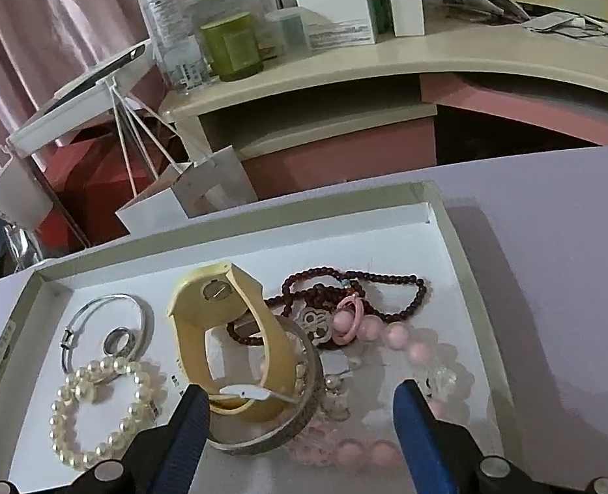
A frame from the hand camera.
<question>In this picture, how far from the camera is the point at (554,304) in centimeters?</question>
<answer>Looks like 17.2 cm.</answer>
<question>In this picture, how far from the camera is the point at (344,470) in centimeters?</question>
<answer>Looks like 14.0 cm.</answer>
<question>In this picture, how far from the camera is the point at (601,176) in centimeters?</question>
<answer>Looks like 22.8 cm.</answer>
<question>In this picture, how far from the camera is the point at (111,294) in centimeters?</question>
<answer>Looks like 25.8 cm.</answer>
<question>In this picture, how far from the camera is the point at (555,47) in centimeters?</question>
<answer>Looks like 46.3 cm.</answer>
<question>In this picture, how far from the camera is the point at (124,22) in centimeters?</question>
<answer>Looks like 71.7 cm.</answer>
